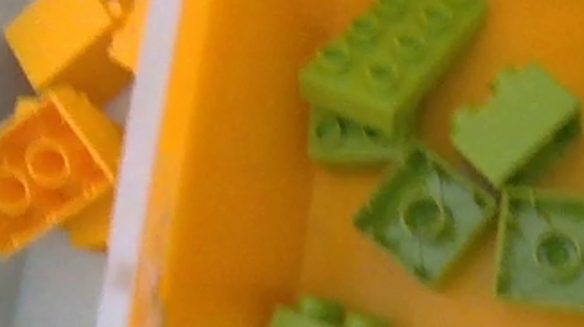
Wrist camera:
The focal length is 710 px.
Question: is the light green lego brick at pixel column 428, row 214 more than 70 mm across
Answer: no

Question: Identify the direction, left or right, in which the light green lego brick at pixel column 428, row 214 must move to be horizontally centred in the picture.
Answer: left

